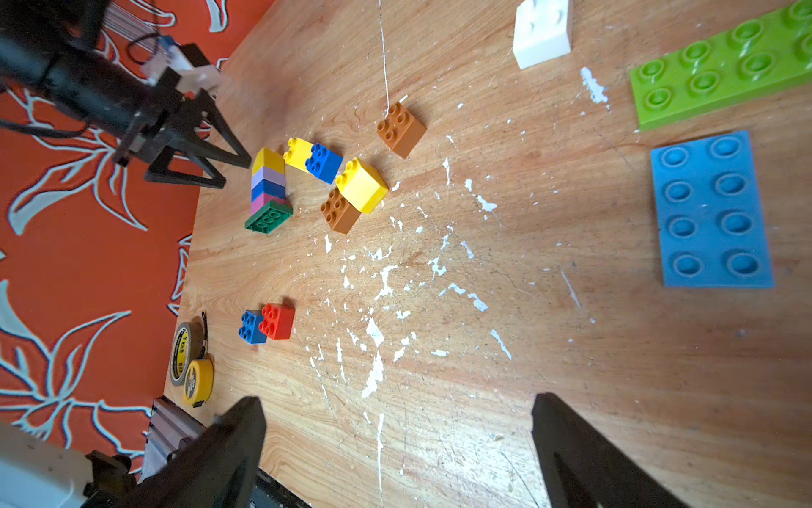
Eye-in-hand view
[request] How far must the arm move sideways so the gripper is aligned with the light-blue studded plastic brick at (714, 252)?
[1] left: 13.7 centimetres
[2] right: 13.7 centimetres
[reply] 2
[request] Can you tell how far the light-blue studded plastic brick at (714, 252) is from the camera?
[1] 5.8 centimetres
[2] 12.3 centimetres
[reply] 2
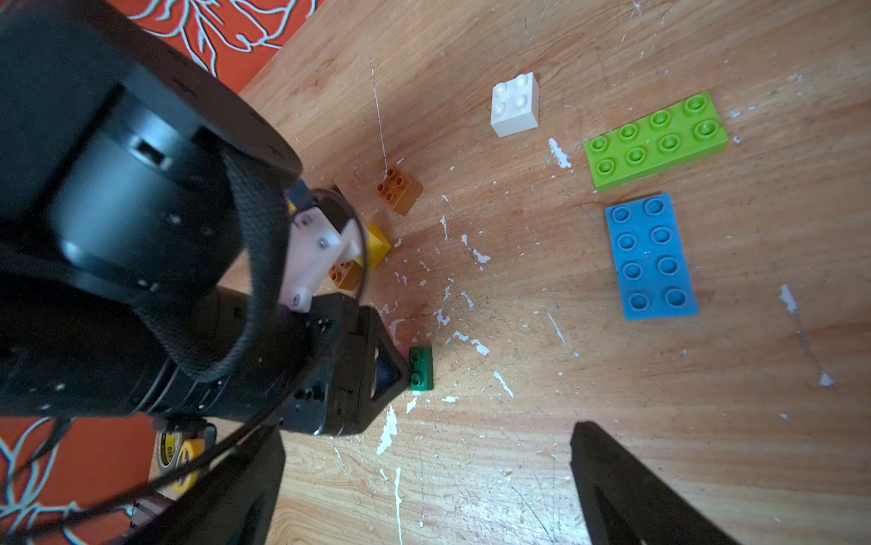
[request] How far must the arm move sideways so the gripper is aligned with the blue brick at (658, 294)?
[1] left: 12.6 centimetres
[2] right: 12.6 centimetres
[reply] 2
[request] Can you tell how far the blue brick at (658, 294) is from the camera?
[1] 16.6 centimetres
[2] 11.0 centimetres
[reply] 1
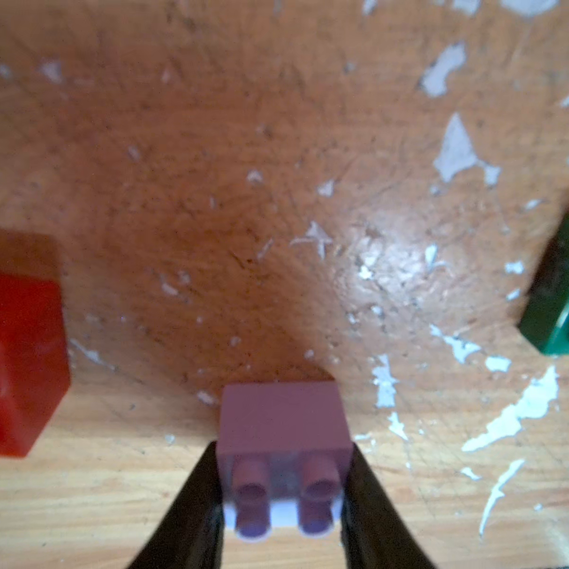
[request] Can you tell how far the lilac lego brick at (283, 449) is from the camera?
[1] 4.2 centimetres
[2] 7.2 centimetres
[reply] 2
